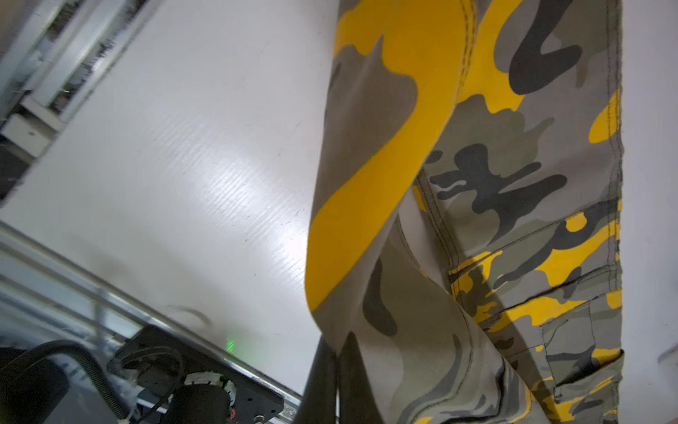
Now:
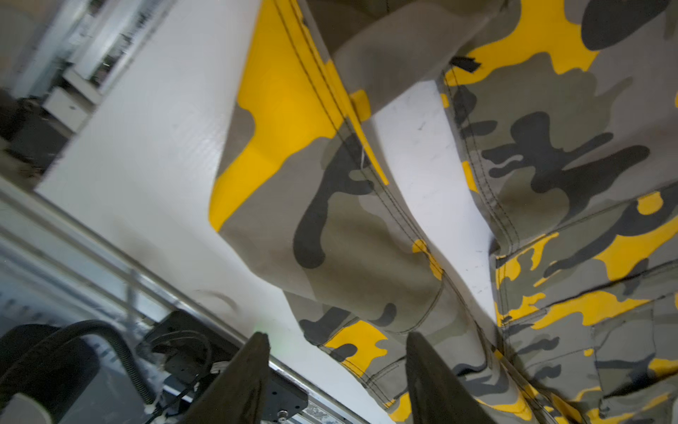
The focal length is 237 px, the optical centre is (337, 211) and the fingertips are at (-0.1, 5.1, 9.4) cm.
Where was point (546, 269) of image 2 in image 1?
[495, 281]
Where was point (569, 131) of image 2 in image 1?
[504, 161]
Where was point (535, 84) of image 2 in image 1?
[473, 121]
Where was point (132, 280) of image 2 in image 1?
[100, 299]
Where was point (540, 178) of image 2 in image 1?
[480, 200]
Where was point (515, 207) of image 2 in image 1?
[456, 225]
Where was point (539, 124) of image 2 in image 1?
[478, 154]
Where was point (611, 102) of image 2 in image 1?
[537, 137]
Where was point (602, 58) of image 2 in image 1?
[528, 101]
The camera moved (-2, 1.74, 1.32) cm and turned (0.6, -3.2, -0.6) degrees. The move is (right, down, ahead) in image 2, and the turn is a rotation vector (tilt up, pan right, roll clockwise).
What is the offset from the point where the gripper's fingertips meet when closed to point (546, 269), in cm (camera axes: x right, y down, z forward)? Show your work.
In image 1: (495, 281)
Lens distortion: small
With the camera's turn undone = (495, 281) rotated by (-0.6, 3.2, 0.6) degrees = (515, 288)
Shift in x = 515 - 546 = -31 px
Pixels from centre = 515 - 337 = 178 px
Depth = (focal length · move right - pixels from centre · move ahead) / shift = (237 · (-2) - 178 · 1.32) / (-31) = (-474 - 234.96) / (-31) = -708.96 / (-31) = 22.9 cm
Right of the camera ≈ 20.3 cm
Down from the camera ≈ 5.2 cm
Offset = (right, down, depth) - fingertips = (20.3, 5.2, 22.9) - (-0.1, 5.1, 9.4) = (20.4, 0.1, 13.5) cm
Between the fingers? no
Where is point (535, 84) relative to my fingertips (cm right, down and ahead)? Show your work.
In image 1: (473, 121)
Lens distortion: small
With the camera's turn undone = (473, 121) rotated by (-0.6, 3.2, 0.6) degrees = (492, 122)
Shift in x = 492 - 535 = -43 px
Pixels from centre = 492 - 337 = 155 px
Depth = (focal length · move right - pixels from centre · move ahead) / shift = (237 · (-2) - 155 · 1.32) / (-43) = (-474 - 204.6) / (-43) = -678.6 / (-43) = 15.8 cm
Right of the camera ≈ 13.3 cm
Down from the camera ≈ -7.9 cm
Offset = (right, down, depth) - fingertips = (13.3, -7.9, 15.8) - (-0.1, 5.1, 9.4) = (13.4, -13.0, 6.4) cm
Between the fingers? no
